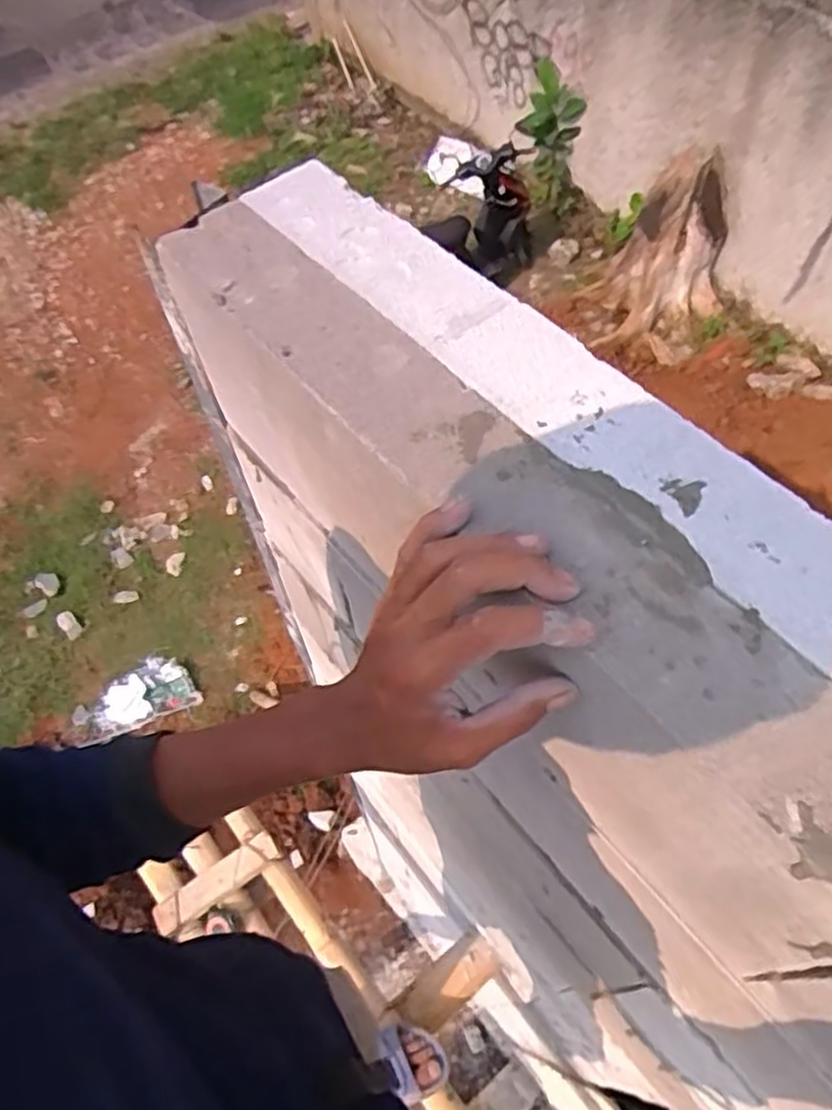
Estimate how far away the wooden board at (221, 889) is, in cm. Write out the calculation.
Edge pixels: (157, 925), (275, 845)
Real span: about 28.5 cm
Apparent span = sqrt((275 - 157)^2 + (925 - 845)^2) = 143 px
Focal length: about 760 px
Distance from the camera = focal length * real span / apparent span = 760 * 28.5 / 143 = 151.5 cm
